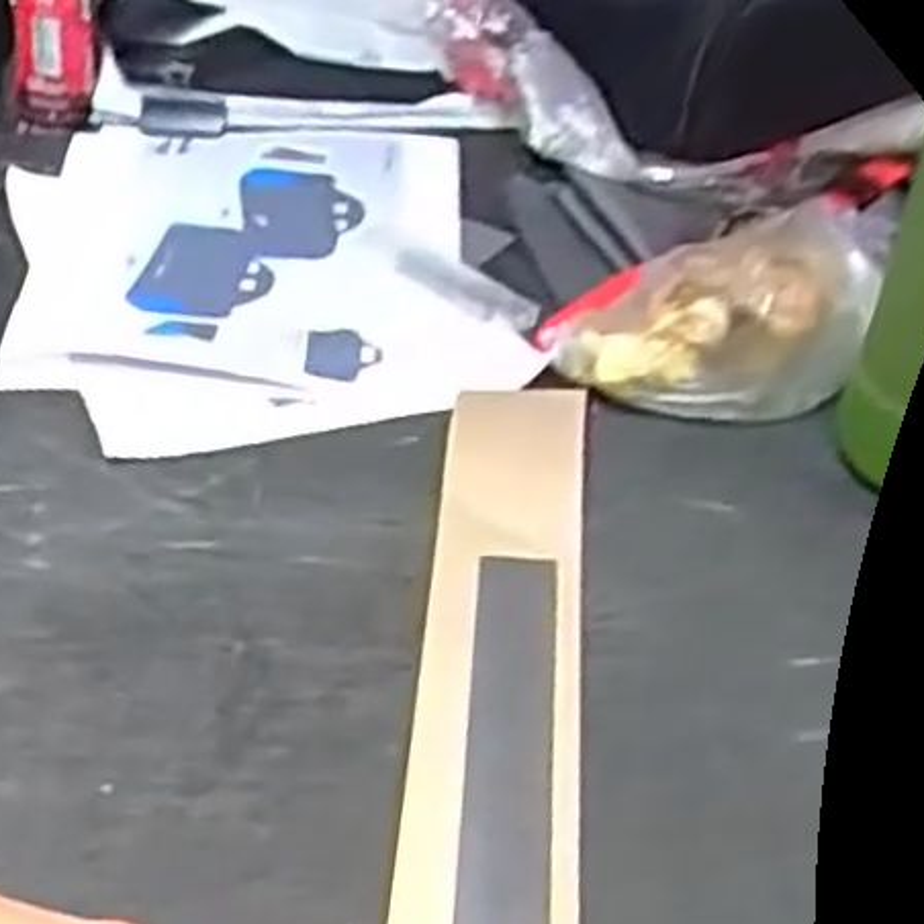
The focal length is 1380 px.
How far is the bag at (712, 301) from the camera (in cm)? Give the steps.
Endpoints: (559, 376), (880, 263)
Real span ≈ 15.7 cm
Span in the image = √((880 − 559)² + (376 − 263)²) = 340 px
Distance = focal length × real span / span in the image = 1380 × 15.7 / 340 = 63.7 cm
